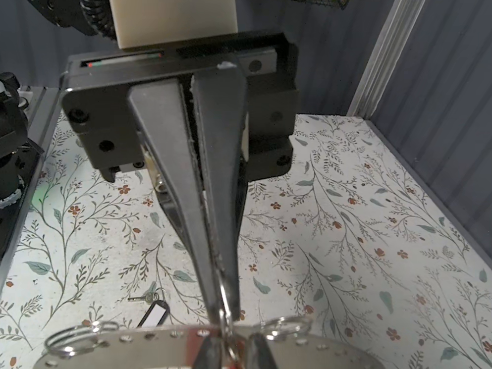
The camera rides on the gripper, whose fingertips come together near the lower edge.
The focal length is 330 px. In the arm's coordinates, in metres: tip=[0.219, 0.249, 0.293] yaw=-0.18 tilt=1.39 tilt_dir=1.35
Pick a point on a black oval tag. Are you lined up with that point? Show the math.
Black oval tag: at (154, 314)
Where the gripper would land, going straight down: below the image
Offset right in the image ≈ -0.035 m
Offset up in the image ≈ 0.166 m
Image right, in the arm's axes = (cos(yaw), sin(yaw)) = (cos(-0.18), sin(-0.18)) = (0.984, -0.179)
Image up, in the arm's axes = (-sin(yaw), cos(yaw)) = (0.179, 0.984)
Move = offset right × image right + offset up × image up = -0.035 × (0.984, -0.179) + 0.166 × (0.179, 0.984) = (-0.005, 0.170) m
Goal = tip + move = (0.219, 0.249) + (-0.005, 0.170) = (0.214, 0.419) m
Length of the move = √((-0.005)² + 0.170²) = 0.170 m
Lined up (within 0.02 m)? 0.170 ≥ 0.02, so no
